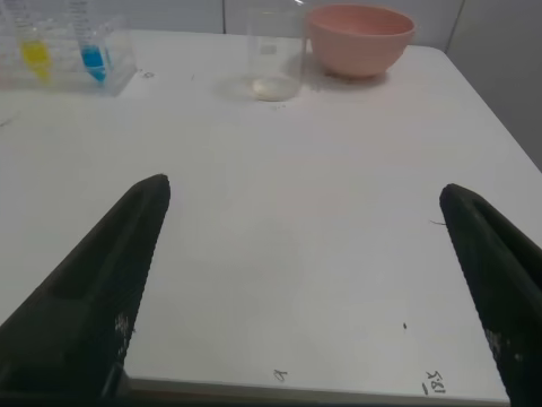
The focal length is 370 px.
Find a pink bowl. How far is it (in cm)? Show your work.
Location: (352, 58)
Edge pixels: (312, 41), (409, 41)
Size in pixels = 409 - 312 = 97 px
True size ≈ 12.5 cm
Depth = focal length · true size / size in pixels = 370 · 12.5 / 97 = 47.7 cm
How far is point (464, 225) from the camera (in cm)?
10.5
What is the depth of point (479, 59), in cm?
66.4
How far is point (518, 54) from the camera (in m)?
0.654
